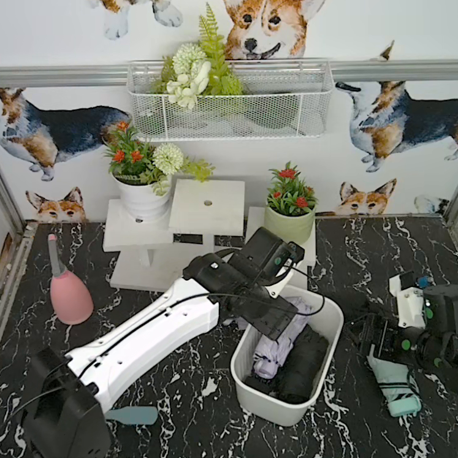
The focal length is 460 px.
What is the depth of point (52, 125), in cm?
104.6
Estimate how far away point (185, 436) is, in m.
0.874
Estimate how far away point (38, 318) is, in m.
1.053
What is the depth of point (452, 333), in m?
0.596
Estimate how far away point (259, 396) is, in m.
0.784
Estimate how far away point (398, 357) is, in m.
0.702
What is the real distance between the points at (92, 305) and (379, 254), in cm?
72.3
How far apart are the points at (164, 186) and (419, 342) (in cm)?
53.7
